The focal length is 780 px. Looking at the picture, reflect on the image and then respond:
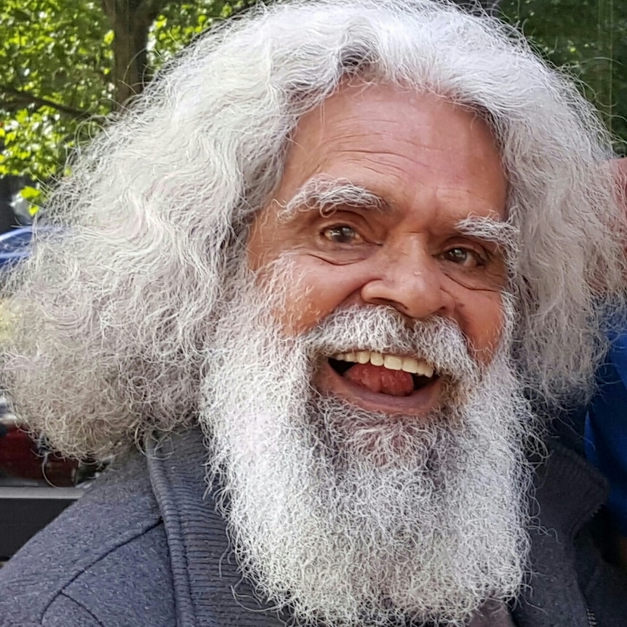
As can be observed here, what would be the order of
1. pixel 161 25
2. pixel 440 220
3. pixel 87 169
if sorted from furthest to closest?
pixel 161 25, pixel 87 169, pixel 440 220

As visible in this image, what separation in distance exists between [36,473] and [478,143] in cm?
233

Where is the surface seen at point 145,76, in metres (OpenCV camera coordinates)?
(-0.56, -0.79, 2.60)

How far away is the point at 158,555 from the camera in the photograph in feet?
4.02

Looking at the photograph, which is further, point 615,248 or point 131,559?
point 615,248

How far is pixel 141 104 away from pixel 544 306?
101 cm

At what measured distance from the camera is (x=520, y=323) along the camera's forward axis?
1.79m

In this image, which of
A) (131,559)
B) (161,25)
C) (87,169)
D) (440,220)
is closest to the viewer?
(131,559)

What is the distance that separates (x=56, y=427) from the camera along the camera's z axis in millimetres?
1550

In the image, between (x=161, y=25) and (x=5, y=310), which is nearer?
(x=5, y=310)

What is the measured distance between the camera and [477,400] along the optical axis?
5.03 ft

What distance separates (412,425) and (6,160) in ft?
7.17

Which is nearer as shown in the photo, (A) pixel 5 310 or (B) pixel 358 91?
(B) pixel 358 91

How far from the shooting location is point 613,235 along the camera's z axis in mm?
1819

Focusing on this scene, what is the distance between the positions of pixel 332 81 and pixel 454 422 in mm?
690

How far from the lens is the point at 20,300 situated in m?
1.65

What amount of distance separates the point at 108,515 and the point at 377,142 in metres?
0.80

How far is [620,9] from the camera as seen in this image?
9.98 feet

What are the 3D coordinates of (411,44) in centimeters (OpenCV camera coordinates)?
(19, -52, 150)

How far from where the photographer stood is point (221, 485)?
1.40 m

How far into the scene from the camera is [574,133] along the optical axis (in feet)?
5.66

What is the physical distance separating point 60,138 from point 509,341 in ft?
6.52

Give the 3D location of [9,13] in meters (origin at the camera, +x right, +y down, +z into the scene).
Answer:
(-1.16, -1.14, 2.97)
